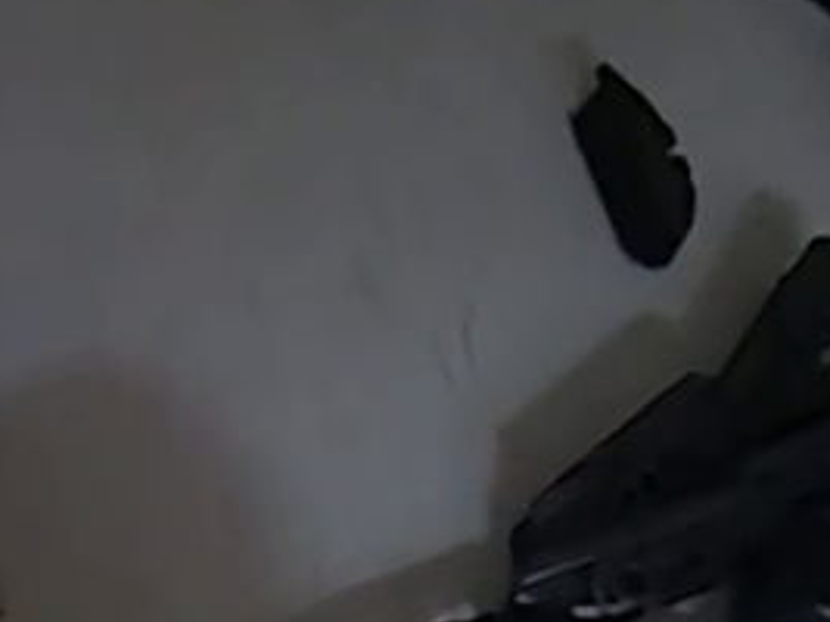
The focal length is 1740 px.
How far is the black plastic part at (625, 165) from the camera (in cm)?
50.3
